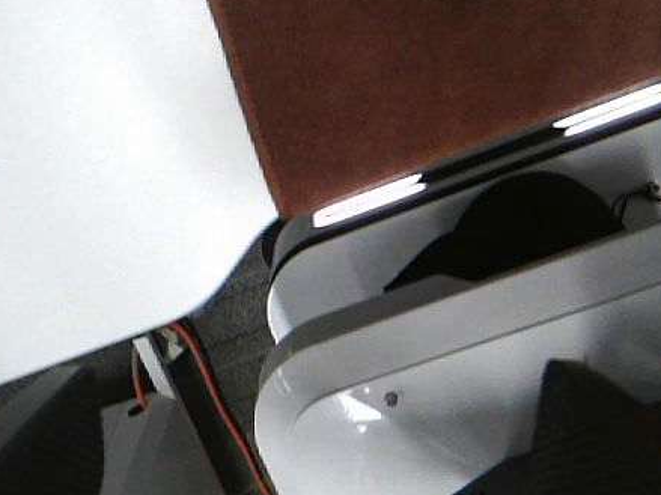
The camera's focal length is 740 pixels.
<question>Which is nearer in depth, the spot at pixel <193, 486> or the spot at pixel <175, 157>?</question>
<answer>the spot at pixel <175, 157></answer>
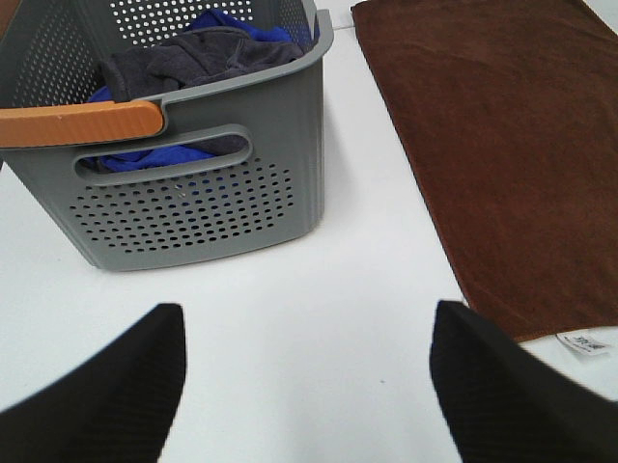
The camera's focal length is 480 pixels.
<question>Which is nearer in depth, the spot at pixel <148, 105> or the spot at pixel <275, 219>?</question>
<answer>the spot at pixel <148, 105></answer>
